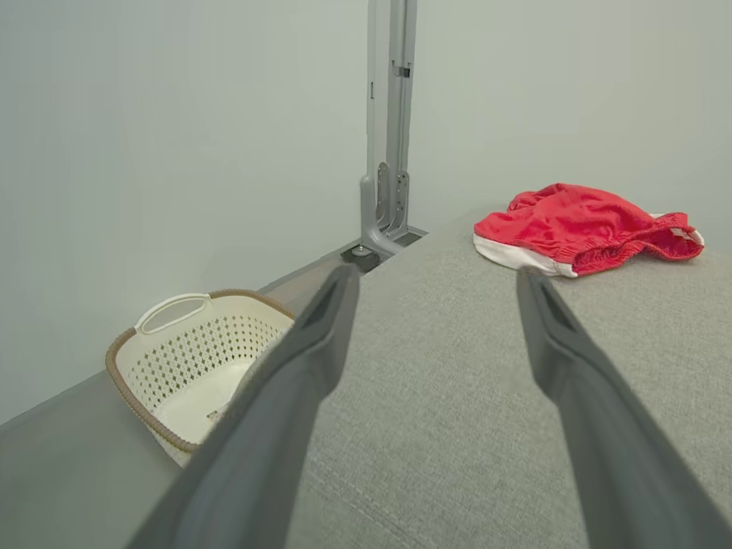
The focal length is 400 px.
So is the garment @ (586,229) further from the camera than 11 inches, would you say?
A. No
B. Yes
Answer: B. Yes
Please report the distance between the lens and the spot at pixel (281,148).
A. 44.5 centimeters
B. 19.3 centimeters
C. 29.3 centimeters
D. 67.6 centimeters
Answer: D. 67.6 centimeters
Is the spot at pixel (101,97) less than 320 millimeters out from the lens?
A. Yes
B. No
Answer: B. No
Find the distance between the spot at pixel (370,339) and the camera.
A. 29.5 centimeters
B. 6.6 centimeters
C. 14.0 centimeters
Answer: A. 29.5 centimeters
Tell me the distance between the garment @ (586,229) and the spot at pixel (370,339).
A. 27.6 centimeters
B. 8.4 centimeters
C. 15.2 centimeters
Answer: A. 27.6 centimeters
